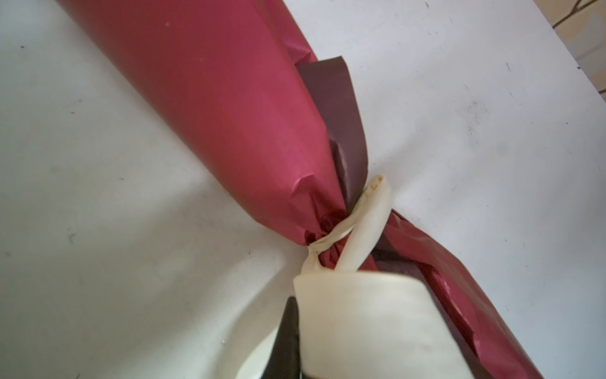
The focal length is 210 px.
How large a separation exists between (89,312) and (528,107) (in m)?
0.494

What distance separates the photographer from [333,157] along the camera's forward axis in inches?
4.94

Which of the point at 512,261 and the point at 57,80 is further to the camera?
the point at 512,261

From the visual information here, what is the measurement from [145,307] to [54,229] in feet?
0.232

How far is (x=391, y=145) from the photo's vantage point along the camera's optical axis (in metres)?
0.210

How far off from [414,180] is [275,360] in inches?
7.75

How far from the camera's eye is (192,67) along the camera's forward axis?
101 mm

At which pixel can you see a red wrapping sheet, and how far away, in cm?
[229,114], 10.4 cm

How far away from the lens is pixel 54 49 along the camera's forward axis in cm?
15.0

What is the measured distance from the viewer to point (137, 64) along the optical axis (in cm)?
10.8

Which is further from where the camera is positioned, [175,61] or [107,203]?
[107,203]

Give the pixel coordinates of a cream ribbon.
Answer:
(370,217)

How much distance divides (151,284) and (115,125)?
0.349 ft

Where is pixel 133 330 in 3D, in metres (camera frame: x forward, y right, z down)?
(0.129, -0.103, 0.081)

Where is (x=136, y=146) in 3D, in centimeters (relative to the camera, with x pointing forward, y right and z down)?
(15.0, -11.8, -2.8)

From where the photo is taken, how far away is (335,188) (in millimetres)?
126

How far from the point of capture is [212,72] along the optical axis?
10.0 cm

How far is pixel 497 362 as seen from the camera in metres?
0.133

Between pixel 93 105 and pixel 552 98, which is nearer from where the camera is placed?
pixel 93 105
